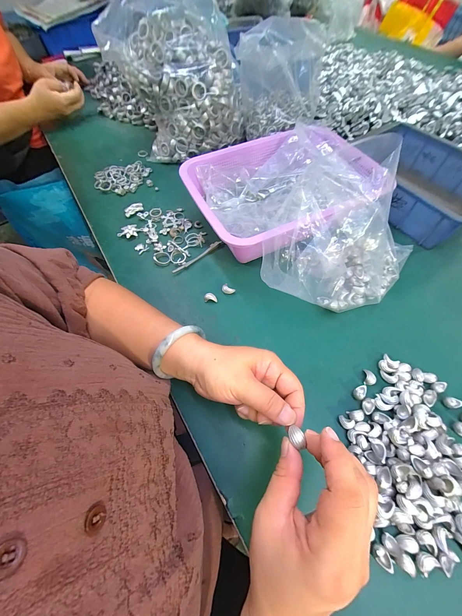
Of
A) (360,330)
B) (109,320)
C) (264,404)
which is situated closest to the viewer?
(264,404)

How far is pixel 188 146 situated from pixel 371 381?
1.783 ft

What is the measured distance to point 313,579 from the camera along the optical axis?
0.130m

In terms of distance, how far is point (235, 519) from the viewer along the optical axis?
0.785 feet

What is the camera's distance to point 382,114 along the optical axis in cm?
55.0

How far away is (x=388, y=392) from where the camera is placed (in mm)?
287

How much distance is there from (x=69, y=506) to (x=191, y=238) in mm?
373

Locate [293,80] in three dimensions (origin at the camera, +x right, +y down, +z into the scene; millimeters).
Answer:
(129, -467, 490)

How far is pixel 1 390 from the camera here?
133 millimetres

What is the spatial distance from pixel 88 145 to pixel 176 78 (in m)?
0.286

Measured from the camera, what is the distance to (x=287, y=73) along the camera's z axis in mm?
495

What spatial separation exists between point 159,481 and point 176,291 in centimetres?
25.0

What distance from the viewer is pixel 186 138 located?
49.3 cm

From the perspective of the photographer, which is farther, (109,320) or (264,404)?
(109,320)

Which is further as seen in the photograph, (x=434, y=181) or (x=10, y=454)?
(x=434, y=181)

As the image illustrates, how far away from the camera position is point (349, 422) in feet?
0.892

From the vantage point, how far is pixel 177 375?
253mm

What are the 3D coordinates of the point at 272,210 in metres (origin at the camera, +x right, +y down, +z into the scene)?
(0.069, -0.164, 0.400)

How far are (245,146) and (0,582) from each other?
543mm

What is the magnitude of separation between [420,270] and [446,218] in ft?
0.267

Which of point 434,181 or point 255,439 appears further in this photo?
point 434,181

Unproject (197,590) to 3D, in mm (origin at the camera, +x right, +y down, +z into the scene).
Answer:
(-24, 200, 170)

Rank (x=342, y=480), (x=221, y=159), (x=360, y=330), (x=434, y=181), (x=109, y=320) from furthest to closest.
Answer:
(x=434, y=181) → (x=221, y=159) → (x=360, y=330) → (x=109, y=320) → (x=342, y=480)
